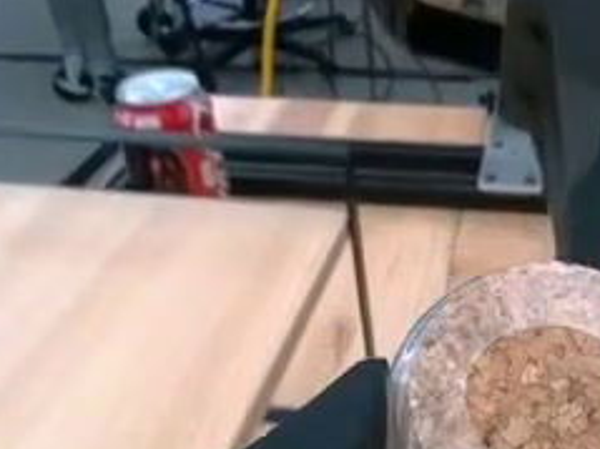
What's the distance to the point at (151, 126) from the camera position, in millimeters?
569 millimeters.

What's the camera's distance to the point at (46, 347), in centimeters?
32.7 centimeters.

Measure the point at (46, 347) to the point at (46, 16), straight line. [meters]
3.436 meters.

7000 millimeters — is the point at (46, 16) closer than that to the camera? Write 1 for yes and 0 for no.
1

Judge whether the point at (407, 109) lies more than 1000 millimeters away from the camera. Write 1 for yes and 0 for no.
0

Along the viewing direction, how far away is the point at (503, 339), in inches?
3.4 inches.

